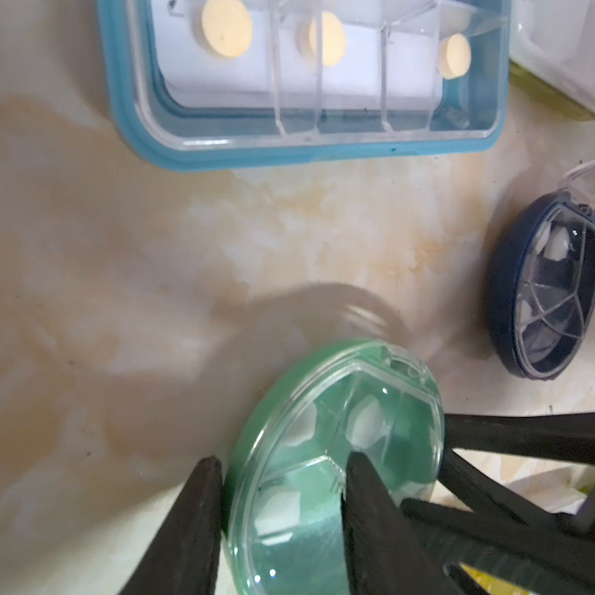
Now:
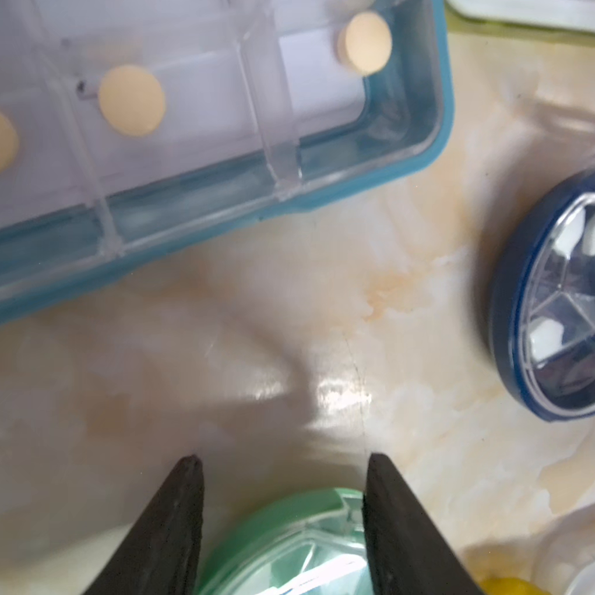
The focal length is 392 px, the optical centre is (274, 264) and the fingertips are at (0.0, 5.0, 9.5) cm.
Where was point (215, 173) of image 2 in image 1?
[353, 115]
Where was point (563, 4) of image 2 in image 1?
[558, 69]
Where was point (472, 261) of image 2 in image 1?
[479, 245]
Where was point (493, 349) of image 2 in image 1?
[491, 312]
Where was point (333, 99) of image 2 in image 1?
[423, 90]
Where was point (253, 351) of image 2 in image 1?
[338, 273]
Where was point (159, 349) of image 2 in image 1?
[279, 251]
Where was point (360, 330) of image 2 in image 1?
[406, 278]
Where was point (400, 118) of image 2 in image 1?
[465, 114]
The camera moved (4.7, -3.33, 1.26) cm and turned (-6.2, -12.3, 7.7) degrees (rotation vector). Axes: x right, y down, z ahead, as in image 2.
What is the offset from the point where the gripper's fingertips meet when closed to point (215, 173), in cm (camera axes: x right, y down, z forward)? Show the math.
Same point in image 1: (353, 115)
Lens distortion: small
With the camera's turn undone = (353, 115) rotated by (6.2, 12.3, -7.7) degrees = (426, 35)
Parallax in x = 426 − 215 = 211 px
Pixels from centre = 426 − 274 = 152 px
Depth = (focal length × move right − pixels from centre × move ahead) ÷ parallax = (392 × 4.7 − 152 × 1.26) ÷ 211 = (1842.4 − 191.52) ÷ 211 = 1650.88 ÷ 211 = 7.8 cm
Right of the camera = (x − centre x) × depth ÷ focal length = (215 − 274) × 7.8 ÷ 392 = -1.2 cm
Down from the camera = (y − centre y) × depth ÷ focal length = (173 − 264) × 7.8 ÷ 392 = -1.8 cm
Offset = (right, down, depth) − fingertips = (-1.2, -1.8, 7.8) − (0.0, 5.0, 9.5) = (-1.2, -6.8, -1.7) cm
Is that point where the fingertips would close? no
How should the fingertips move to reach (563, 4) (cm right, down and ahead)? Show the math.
Same point in image 1: (558, 69)
Lens distortion: small
With the camera's turn undone = (558, 69) rotated by (6.2, 12.3, -7.7) degrees = (701, -94)
Parallax in x = 701 − 563 = 138 px
Pixels from centre = 701 − 274 = 427 px
Depth = (focal length × move right − pixels from centre × move ahead) ÷ parallax = (392 × 4.7 − 427 × 1.26) ÷ 138 = (1842.4 − 538.02) ÷ 138 = 1304.38 ÷ 138 = 9.5 cm
Right of the camera ≈ 7.1 cm
Down from the camera ≈ -6.0 cm
Offset = (right, down, depth) − fingertips = (7.1, -6.0, 9.5) − (0.0, 5.0, 9.5) = (7.1, -11.0, 0.0) cm
Is that point where the fingertips would close? no
